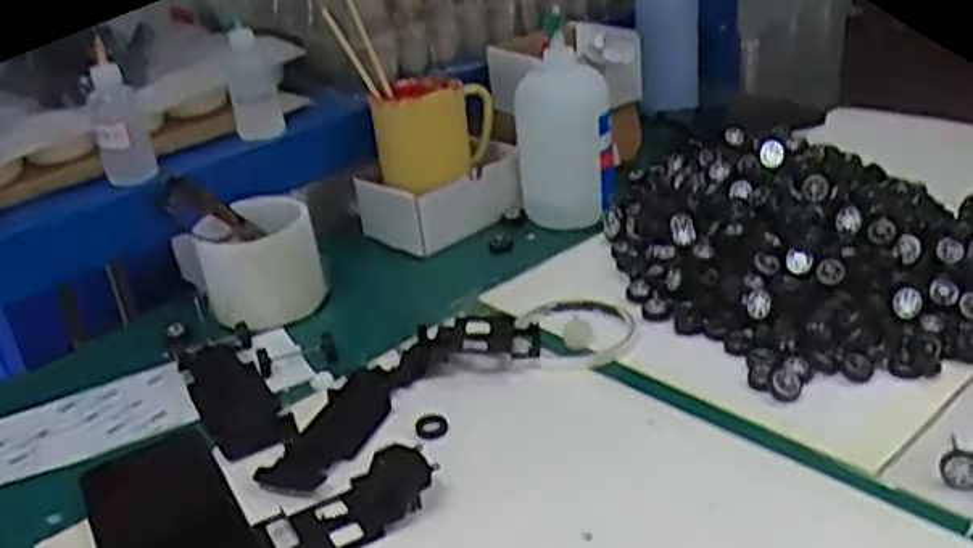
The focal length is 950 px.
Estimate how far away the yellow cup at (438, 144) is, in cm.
82.5
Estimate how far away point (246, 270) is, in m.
0.687
